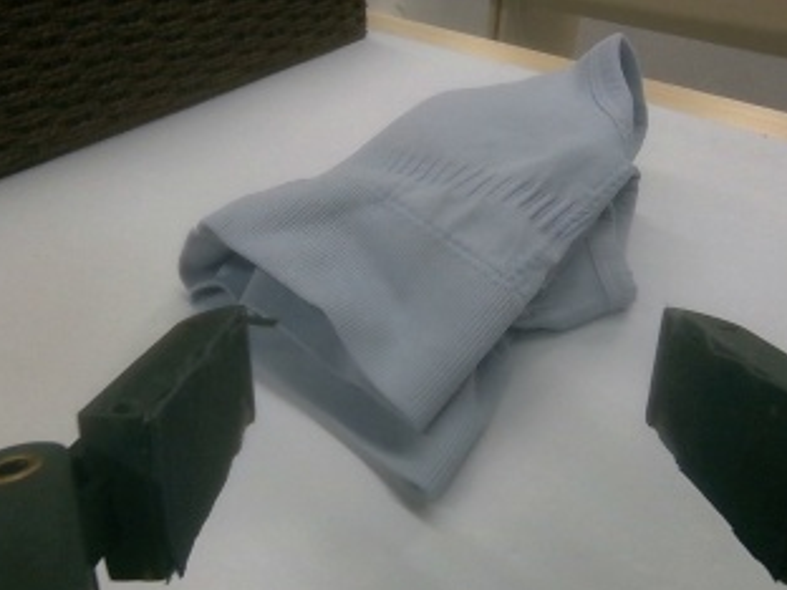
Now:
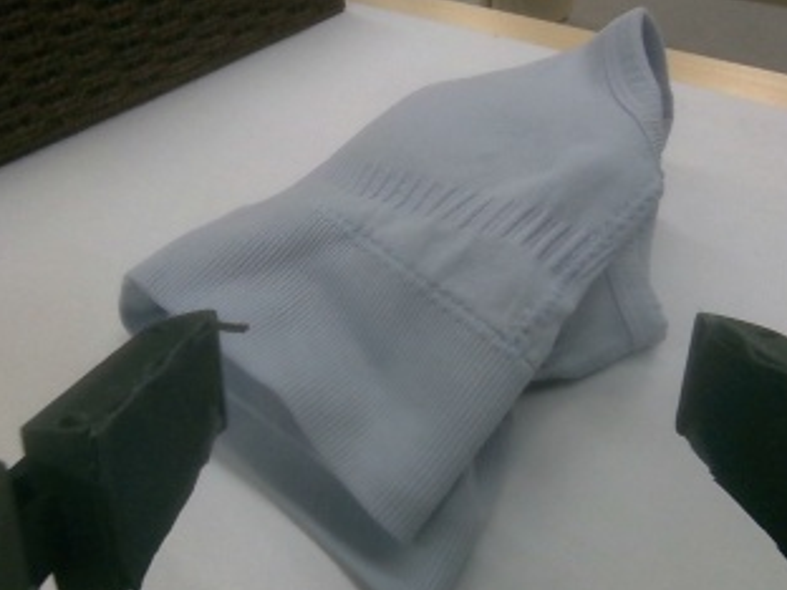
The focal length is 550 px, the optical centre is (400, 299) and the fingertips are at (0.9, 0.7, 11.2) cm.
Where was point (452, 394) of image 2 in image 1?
[460, 316]
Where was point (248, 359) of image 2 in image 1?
[299, 285]
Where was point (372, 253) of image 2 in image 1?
[397, 212]
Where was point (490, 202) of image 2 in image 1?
[493, 177]
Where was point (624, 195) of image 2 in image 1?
[600, 174]
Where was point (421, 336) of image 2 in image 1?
[436, 274]
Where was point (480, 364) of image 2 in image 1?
[483, 294]
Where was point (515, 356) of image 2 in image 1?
[510, 289]
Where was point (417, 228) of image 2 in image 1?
[434, 194]
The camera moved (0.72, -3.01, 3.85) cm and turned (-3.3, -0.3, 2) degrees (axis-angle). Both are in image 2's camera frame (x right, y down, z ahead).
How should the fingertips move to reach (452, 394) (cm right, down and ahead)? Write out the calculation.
In image 1: (460, 316)
Lens distortion: small
Without the rotation = (460, 316) rotated by (3.3, 0.3, -2) degrees = (463, 282)
Disparity in y = 282 − 394 = -112 px
Pixels from centre = 282 − 299 = -17 px
Depth = (focal length × move down − pixels from centre × move ahead) / disparity = (550 × (-3.01) − (-17) × 3.85) / (-112) = (-1655.5 − (-65.45)) / (-112) = -1590.05 / (-112) = 14.2 cm
Right of the camera = (x − centre x) × depth / focal length = (452 − 400) × 14.2 / 550 = 1.3 cm
Down from the camera = (y − centre y) × depth / focal length = (394 − 299) × 14.2 / 550 = 2.5 cm
Offset = (right, down, depth) − fingertips = (1.3, 2.5, 14.2) − (0.9, 0.7, 11.2) = (0.4, 1.8, 3.0) cm
Between the fingers? no
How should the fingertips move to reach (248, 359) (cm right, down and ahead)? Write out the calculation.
In image 1: (299, 285)
Lens distortion: small
Without the rotation = (299, 285) rotated by (3.3, 0.3, -2) degrees = (301, 257)
Disparity in y = 257 − 359 = -102 px
Pixels from centre = 257 − 299 = -42 px
Depth = (focal length × move down − pixels from centre × move ahead) / disparity = (550 × (-3.01) − (-42) × 3.85) / (-102) = (-1655.5 − (-161.7)) / (-102) = -1493.8 / (-102) = 14.6 cm
Right of the camera = (x − centre x) × depth / focal length = (248 − 400) × 14.6 / 550 = -4.0 cm
Down from the camera = (y − centre y) × depth / focal length = (359 − 299) × 14.6 / 550 = 1.6 cm
Offset = (right, down, depth) − fingertips = (-4.0, 1.6, 14.6) − (0.9, 0.7, 11.2) = (-4.9, 0.9, 3.4) cm
Between the fingers? no
